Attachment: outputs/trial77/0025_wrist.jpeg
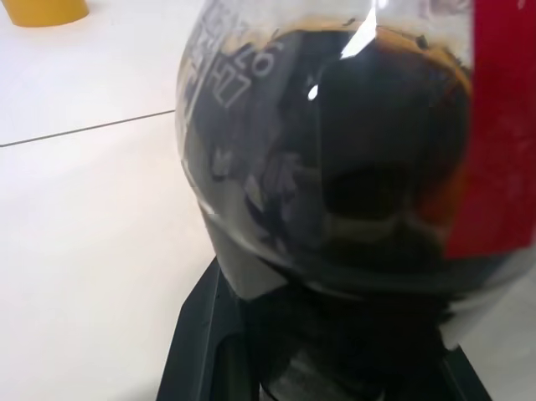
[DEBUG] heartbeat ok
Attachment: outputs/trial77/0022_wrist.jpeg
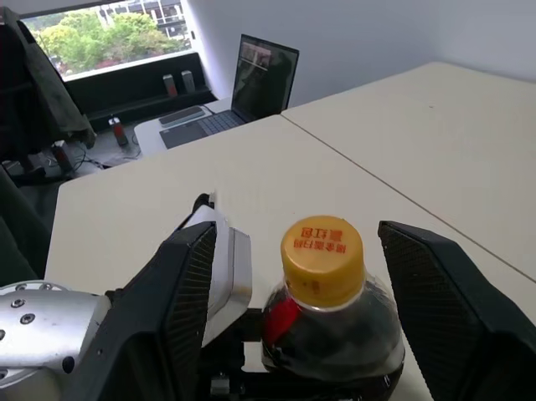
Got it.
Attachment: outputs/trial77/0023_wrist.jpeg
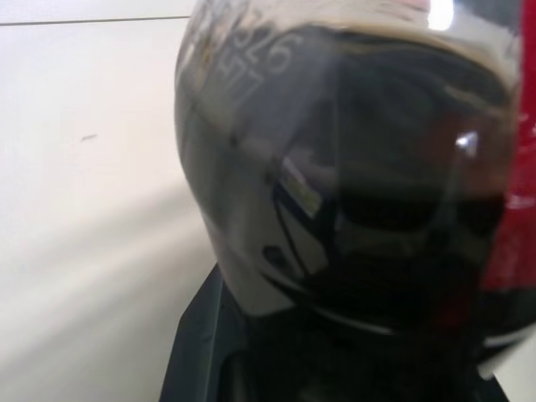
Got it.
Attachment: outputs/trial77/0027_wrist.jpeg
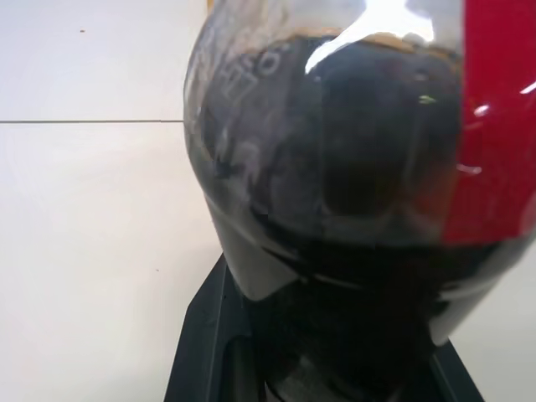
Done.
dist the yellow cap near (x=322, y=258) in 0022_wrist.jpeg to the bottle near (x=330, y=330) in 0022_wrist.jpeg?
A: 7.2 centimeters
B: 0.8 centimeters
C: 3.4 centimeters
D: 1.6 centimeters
C: 3.4 centimeters
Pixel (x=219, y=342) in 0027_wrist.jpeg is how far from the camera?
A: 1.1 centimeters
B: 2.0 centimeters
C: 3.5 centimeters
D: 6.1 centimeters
D: 6.1 centimeters
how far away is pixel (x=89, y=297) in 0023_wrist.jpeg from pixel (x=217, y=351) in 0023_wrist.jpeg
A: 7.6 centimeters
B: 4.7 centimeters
A: 7.6 centimeters
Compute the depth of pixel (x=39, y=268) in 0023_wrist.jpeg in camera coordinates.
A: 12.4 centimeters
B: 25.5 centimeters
A: 12.4 centimeters
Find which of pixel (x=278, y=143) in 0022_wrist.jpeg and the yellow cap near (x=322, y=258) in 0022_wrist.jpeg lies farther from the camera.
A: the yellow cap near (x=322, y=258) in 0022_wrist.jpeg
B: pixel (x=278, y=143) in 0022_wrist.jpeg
B: pixel (x=278, y=143) in 0022_wrist.jpeg
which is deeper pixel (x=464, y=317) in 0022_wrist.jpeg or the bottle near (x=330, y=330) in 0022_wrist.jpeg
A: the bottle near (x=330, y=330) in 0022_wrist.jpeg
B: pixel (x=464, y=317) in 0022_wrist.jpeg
A: the bottle near (x=330, y=330) in 0022_wrist.jpeg
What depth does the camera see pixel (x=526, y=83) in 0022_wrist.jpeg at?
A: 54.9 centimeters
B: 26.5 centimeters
A: 54.9 centimeters
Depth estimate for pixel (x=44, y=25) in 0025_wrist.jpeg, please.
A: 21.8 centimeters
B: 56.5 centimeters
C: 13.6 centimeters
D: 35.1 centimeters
D: 35.1 centimeters
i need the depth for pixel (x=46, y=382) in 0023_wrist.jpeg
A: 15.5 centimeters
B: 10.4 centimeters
B: 10.4 centimeters
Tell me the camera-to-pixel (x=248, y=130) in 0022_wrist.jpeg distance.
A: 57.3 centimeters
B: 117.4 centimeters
A: 57.3 centimeters
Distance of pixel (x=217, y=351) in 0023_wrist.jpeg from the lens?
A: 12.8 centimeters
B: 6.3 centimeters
B: 6.3 centimeters
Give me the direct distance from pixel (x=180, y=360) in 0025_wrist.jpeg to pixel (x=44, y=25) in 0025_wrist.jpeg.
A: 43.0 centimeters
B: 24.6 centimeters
A: 43.0 centimeters
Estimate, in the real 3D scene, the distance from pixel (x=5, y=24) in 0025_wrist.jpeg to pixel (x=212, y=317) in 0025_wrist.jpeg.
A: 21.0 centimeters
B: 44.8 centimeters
B: 44.8 centimeters
